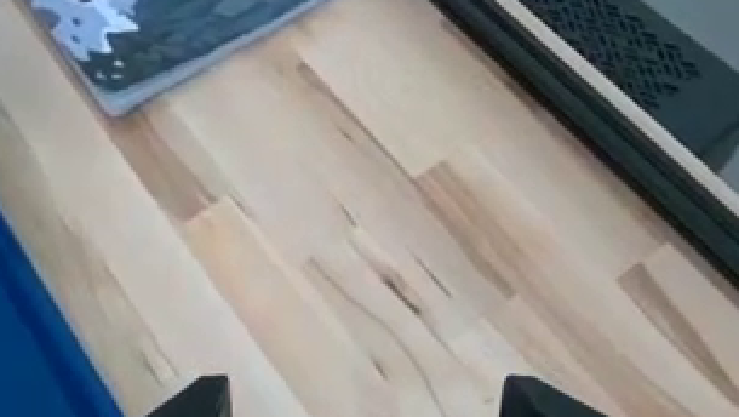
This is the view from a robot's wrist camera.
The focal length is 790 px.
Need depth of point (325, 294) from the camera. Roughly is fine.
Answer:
44 cm
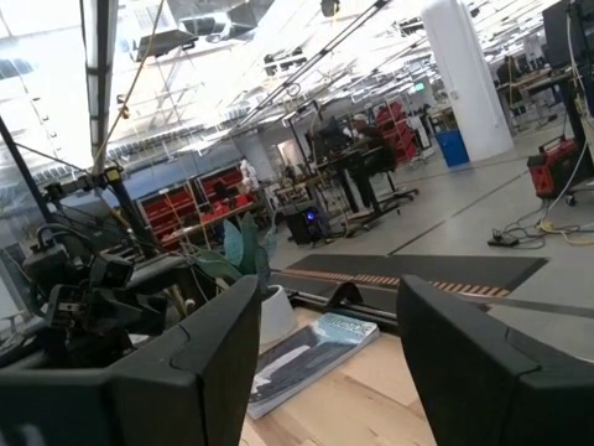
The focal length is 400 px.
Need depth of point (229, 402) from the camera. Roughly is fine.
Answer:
8 cm
